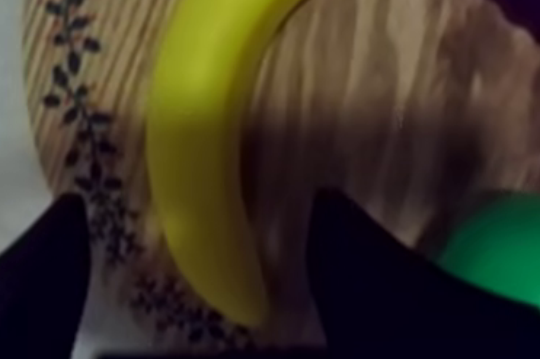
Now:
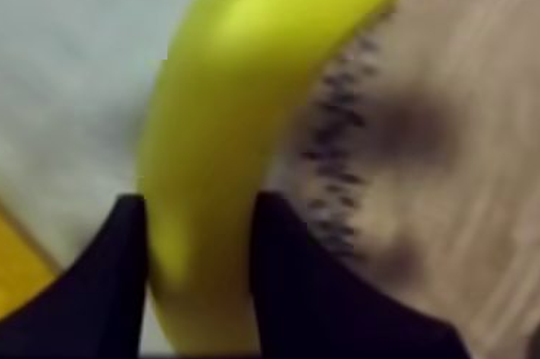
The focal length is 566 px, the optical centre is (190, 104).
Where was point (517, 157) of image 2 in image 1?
[311, 41]
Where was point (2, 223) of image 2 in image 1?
out of view
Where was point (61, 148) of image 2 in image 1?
out of view
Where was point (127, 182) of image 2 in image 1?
out of view
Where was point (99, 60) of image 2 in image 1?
out of view
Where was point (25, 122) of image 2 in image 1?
out of view
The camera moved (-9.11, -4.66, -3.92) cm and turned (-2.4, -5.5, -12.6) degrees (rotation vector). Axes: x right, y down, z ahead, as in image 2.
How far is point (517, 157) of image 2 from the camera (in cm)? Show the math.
Match in image 1: (311, 41)
Lens distortion: too large to triangulate
Estimated depth ≈ 24.6 cm
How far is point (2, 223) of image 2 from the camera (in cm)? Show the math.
Match in image 1: out of view, so can't triangulate
Estimated depth ≈ 32.6 cm
